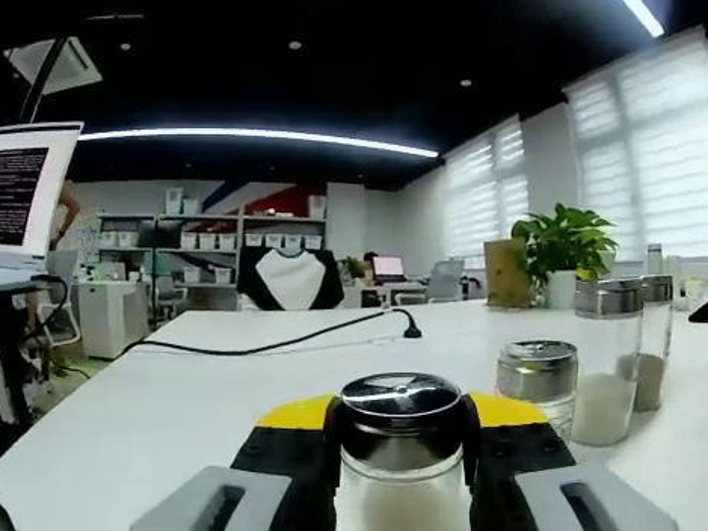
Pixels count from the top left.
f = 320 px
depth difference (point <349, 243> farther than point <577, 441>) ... 5209 millimetres.
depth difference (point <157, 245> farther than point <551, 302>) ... 2337 millimetres.
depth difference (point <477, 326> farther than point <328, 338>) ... 92 millimetres.
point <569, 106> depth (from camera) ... 2210 millimetres.
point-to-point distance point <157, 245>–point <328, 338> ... 3488 millimetres.
